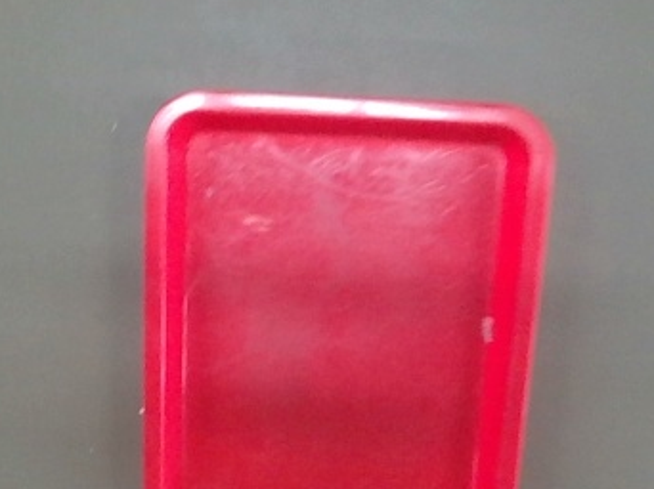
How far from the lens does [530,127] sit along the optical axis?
1.614 ft

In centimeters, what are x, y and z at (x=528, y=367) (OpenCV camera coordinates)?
(14.0, 8.6, 51.6)

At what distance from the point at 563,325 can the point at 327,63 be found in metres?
0.247

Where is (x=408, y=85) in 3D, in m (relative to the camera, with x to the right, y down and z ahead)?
(0.054, -0.107, 0.514)

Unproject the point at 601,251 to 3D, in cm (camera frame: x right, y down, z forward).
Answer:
(19.2, 0.5, 52.8)

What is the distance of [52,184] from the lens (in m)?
0.517

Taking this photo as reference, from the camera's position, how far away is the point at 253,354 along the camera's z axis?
1.746ft

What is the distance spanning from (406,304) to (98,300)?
0.221 meters

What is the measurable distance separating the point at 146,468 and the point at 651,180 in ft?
1.344

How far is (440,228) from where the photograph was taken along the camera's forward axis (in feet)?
1.719

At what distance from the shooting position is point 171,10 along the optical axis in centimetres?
50.6

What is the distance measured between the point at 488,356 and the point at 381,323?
0.081 meters

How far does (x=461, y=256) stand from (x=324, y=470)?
0.616ft

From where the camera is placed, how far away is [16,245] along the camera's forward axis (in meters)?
0.521

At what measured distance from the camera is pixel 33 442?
537 mm

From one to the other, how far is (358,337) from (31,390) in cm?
24.6

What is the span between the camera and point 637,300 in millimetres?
533

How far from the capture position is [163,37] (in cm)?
50.8
